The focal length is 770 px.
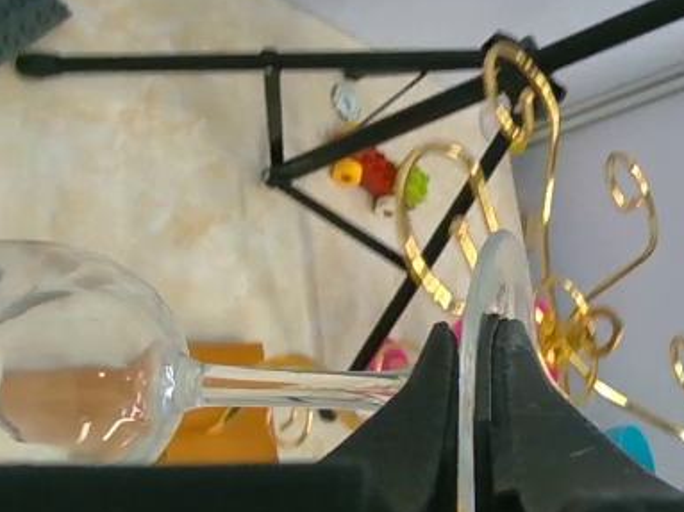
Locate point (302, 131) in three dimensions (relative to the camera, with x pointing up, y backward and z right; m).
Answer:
(0.117, -0.739, -0.034)

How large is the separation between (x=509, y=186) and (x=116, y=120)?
59.3 centimetres

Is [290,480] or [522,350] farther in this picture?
[522,350]

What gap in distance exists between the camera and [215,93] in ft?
2.189

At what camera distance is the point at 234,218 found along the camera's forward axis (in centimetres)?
64.8

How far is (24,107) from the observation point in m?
0.538

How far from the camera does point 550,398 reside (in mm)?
99

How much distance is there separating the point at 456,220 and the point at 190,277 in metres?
0.201

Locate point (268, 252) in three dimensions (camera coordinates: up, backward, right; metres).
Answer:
(0.003, -0.667, -0.058)

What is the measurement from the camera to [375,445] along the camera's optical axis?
8.8 cm

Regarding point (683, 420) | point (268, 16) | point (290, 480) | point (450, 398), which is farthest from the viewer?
point (683, 420)

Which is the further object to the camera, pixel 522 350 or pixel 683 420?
pixel 683 420

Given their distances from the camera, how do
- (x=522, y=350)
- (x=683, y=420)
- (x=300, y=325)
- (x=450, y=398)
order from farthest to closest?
(x=683, y=420) → (x=300, y=325) → (x=522, y=350) → (x=450, y=398)

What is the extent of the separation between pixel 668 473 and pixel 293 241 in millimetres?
584

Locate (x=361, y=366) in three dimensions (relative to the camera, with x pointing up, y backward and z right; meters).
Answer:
(-0.090, -0.638, 0.018)

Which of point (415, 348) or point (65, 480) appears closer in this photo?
point (65, 480)

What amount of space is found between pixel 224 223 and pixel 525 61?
282mm

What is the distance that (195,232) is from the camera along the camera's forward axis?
61.5cm

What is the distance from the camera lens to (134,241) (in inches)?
22.59

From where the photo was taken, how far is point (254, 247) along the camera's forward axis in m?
0.655

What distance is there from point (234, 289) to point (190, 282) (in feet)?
0.136

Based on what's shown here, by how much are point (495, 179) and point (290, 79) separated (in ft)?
1.219

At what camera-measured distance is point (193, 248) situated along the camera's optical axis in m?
0.609
